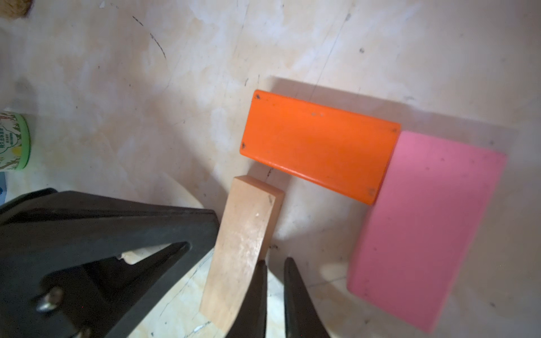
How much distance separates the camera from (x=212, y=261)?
9.8cm

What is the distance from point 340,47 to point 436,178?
2.44 inches

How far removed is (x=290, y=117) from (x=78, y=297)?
0.368 ft

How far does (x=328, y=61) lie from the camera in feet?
0.284

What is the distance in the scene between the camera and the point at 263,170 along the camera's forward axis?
0.331ft

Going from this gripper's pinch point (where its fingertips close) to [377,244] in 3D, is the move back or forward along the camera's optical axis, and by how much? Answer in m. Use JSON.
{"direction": "back", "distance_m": 0.027}

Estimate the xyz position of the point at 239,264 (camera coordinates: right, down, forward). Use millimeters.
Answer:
(-15, 44, 91)

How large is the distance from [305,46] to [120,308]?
14.5cm

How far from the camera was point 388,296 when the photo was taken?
68 millimetres

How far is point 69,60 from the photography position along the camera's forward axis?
172mm

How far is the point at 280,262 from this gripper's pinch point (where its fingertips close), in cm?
0.6

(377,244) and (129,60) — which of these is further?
(129,60)

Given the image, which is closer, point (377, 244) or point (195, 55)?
point (377, 244)

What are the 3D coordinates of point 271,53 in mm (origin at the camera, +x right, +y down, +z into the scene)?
(0, -53, 97)

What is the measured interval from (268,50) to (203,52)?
1.72 inches

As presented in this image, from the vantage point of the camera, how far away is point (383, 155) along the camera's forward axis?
0.067 metres

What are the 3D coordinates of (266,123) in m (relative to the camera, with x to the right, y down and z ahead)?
(-0.002, -0.017, 0.083)

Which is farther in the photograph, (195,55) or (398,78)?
(195,55)

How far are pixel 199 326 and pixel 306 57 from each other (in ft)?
0.533

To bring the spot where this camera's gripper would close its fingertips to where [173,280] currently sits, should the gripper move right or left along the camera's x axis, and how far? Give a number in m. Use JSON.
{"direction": "left", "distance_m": 0.051}

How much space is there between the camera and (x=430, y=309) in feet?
0.207

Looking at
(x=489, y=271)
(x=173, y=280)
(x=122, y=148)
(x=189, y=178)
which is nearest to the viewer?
(x=489, y=271)

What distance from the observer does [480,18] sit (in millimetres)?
67

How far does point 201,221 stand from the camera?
0.098 metres

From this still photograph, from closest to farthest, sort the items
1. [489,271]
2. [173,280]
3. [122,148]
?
[489,271] < [173,280] < [122,148]

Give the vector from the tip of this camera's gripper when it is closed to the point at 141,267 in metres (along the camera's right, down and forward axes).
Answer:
(-0.076, 0.004, 0.014)

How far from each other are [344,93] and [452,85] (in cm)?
3.8
